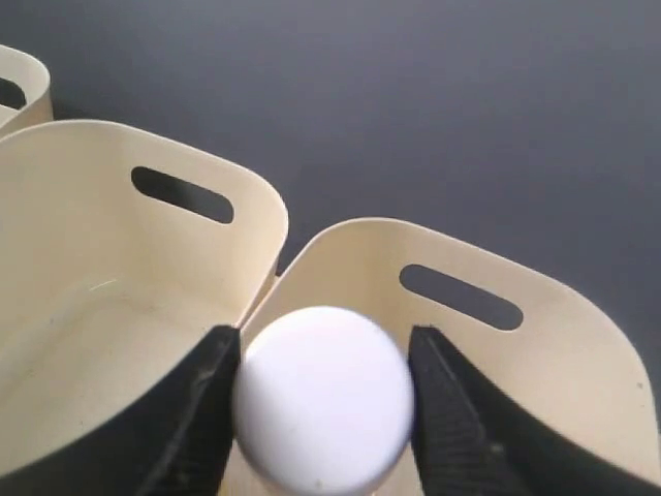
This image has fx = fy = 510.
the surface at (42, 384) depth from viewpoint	326 millimeters
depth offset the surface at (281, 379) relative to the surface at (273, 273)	-171 millimeters
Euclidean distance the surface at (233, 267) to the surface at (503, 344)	183 millimeters
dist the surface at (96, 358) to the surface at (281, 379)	301 millimeters
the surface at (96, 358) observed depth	345 millimeters
